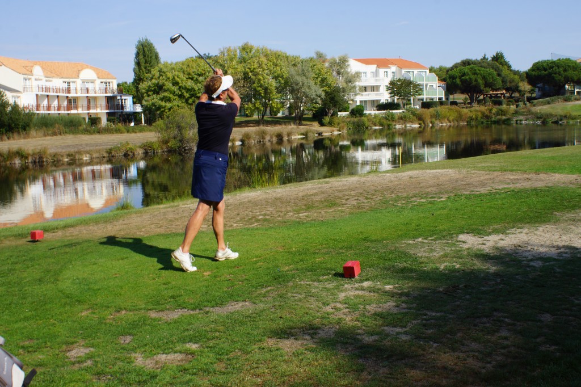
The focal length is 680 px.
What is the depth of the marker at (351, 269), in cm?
539.3
